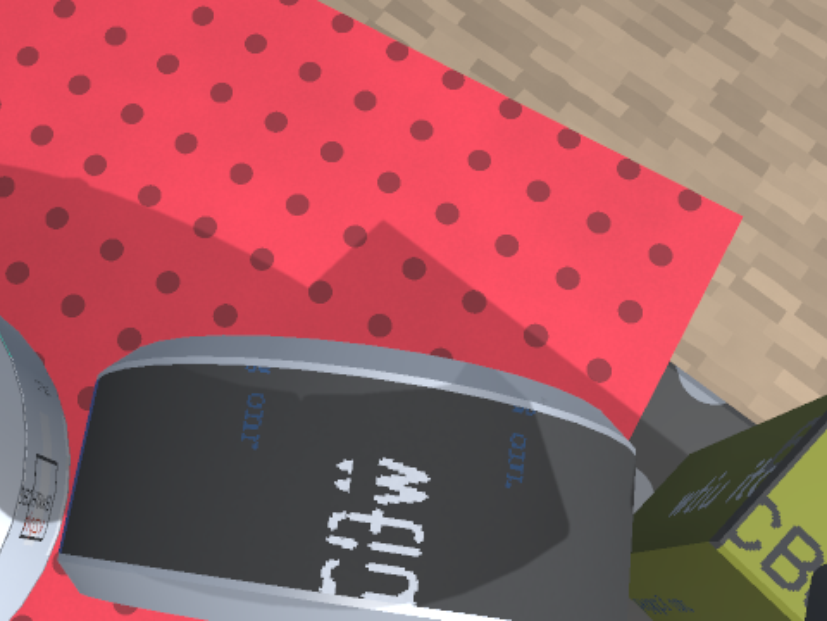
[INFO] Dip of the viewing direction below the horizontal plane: 73°
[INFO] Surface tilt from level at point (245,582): 16°
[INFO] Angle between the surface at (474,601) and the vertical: 64°
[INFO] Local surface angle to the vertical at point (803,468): 90°
